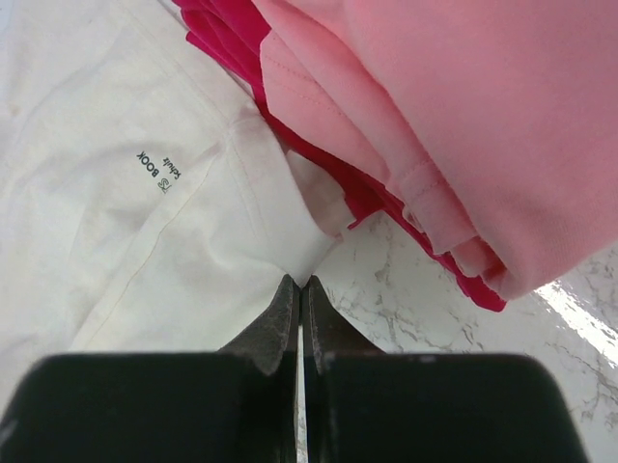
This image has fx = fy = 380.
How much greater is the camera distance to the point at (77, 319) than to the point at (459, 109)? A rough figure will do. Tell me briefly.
0.18 metres more distance.
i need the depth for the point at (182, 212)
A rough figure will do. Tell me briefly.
Estimated at 0.23 metres.
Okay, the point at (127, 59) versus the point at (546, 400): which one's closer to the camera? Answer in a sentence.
The point at (546, 400) is closer to the camera.
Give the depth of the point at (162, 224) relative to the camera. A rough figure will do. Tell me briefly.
About 0.24 metres from the camera.
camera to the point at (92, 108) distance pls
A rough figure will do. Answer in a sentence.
That's 0.26 metres.
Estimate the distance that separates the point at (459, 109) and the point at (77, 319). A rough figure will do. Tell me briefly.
roughly 0.29 metres
